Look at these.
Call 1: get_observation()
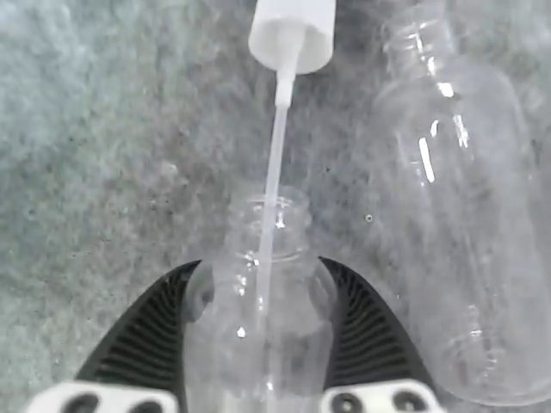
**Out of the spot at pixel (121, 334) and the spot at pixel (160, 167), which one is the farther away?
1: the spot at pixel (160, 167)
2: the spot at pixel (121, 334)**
1

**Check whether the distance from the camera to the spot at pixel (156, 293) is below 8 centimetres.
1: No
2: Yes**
1

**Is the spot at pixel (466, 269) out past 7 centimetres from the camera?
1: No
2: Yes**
2

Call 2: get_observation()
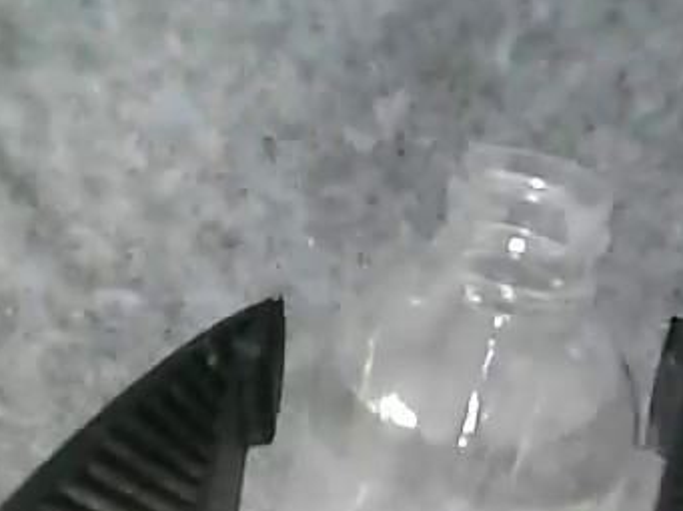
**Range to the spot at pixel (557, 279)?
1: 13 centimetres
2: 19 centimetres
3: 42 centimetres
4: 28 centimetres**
1

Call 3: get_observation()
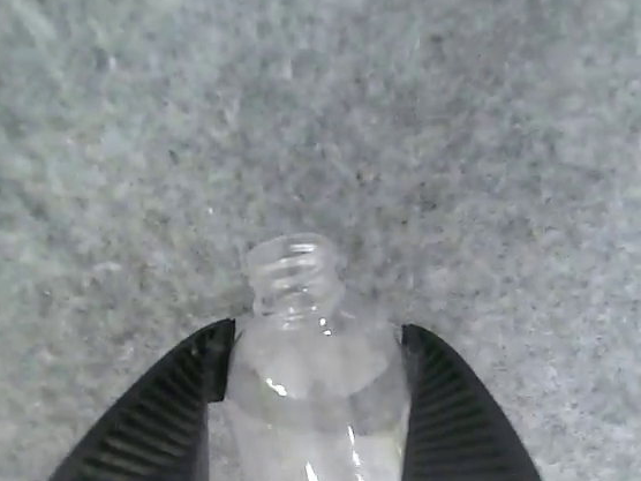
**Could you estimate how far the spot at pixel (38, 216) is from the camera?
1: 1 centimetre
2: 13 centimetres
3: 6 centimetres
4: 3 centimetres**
2

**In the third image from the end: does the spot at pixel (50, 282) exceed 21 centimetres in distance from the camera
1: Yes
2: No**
2

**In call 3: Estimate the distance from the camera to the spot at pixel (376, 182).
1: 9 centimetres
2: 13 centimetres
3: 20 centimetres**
2

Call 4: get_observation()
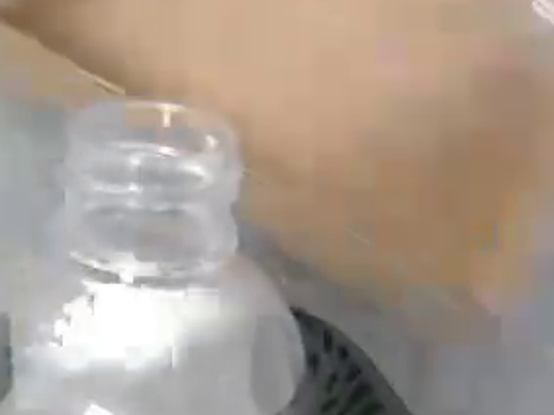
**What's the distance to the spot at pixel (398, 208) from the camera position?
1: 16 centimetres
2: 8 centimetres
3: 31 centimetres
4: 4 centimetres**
3

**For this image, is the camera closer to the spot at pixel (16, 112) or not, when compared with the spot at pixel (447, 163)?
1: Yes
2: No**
1

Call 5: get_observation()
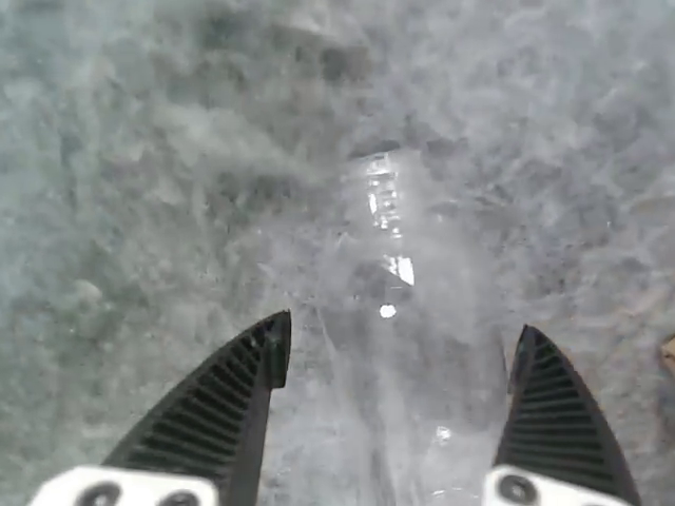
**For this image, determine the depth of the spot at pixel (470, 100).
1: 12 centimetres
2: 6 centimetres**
1

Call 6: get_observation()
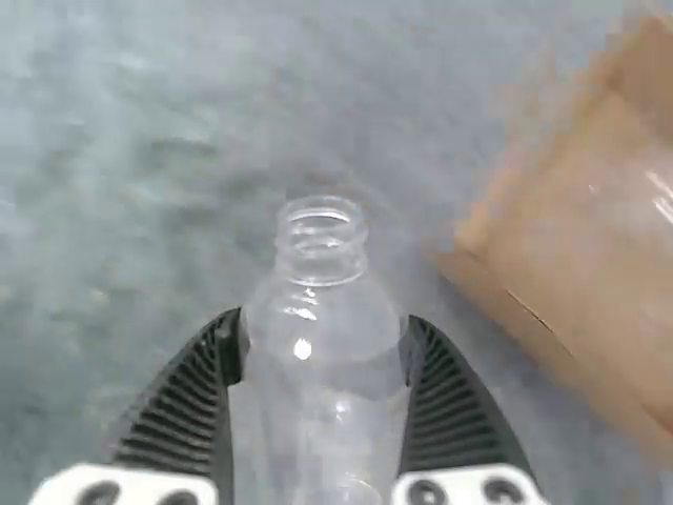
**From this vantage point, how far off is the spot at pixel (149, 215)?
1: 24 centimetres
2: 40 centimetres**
1

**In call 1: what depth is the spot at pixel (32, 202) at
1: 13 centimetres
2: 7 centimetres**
1

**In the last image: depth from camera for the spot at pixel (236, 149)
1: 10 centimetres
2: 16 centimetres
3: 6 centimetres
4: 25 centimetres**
4

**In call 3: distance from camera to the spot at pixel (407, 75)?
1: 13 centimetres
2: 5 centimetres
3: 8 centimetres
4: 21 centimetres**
1

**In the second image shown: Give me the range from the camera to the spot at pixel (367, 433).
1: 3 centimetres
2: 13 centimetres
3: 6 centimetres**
2

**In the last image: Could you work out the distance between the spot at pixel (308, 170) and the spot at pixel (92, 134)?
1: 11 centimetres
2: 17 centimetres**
1

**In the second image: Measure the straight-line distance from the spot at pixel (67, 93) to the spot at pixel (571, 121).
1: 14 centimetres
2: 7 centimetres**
2

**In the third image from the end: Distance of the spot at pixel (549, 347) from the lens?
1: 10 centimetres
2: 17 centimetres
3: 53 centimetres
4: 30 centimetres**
4

